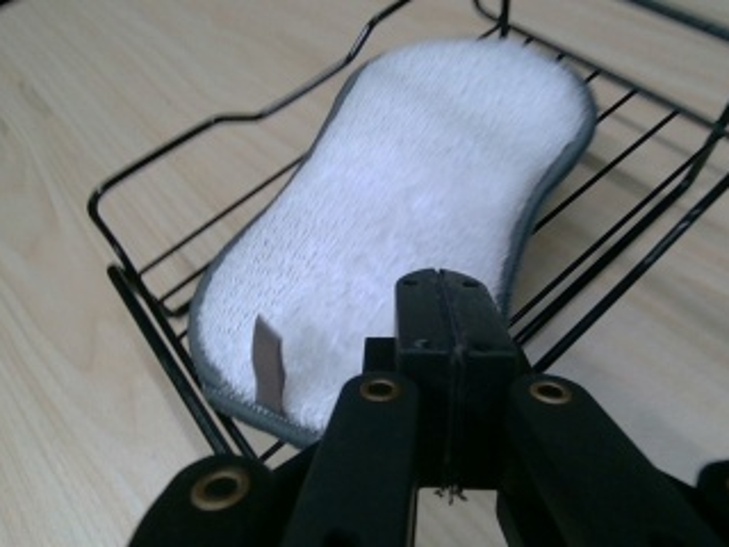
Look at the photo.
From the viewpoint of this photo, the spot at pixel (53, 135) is 29.4 centimeters away.
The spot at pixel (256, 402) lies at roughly 11.7 centimeters from the camera.
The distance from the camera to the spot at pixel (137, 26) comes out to 34.5 centimeters.
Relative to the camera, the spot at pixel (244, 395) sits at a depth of 12.3 centimeters.
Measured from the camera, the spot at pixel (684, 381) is 16.0 centimeters away.
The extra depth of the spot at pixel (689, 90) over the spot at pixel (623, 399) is 6.8 centimeters.
